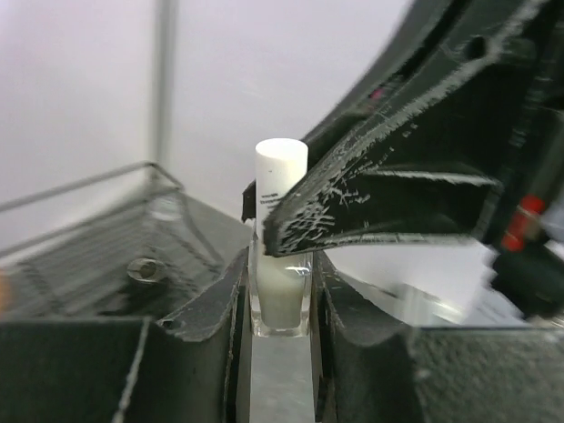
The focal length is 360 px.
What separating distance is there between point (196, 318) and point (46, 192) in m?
0.729

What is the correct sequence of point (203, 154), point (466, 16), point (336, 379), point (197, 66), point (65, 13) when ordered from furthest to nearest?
point (203, 154) → point (197, 66) → point (65, 13) → point (466, 16) → point (336, 379)

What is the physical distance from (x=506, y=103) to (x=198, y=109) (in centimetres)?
84.0

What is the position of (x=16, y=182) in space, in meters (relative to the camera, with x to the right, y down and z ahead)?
(-0.450, -0.049, 0.606)

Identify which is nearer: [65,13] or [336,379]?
[336,379]

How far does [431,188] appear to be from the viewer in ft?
0.403

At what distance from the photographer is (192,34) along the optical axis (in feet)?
2.570

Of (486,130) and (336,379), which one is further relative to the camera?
(486,130)

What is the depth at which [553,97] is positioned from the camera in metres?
0.104

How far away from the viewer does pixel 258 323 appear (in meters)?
0.119

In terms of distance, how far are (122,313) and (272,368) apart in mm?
279

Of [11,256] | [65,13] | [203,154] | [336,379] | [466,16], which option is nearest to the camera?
[336,379]

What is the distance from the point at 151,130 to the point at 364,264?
62.3 centimetres

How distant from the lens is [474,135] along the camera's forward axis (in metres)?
0.119

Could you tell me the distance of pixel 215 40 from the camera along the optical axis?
0.770 meters

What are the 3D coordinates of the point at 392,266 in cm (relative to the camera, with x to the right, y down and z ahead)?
(27.4, 13.5, 87.7)

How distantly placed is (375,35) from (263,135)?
32.3cm

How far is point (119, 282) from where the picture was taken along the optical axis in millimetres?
698

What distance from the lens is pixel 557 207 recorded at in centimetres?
12.1

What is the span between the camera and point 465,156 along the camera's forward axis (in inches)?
4.80

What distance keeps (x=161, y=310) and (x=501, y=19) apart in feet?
2.008

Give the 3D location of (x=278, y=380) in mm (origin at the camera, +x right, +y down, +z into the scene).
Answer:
(-5, 298, 623)
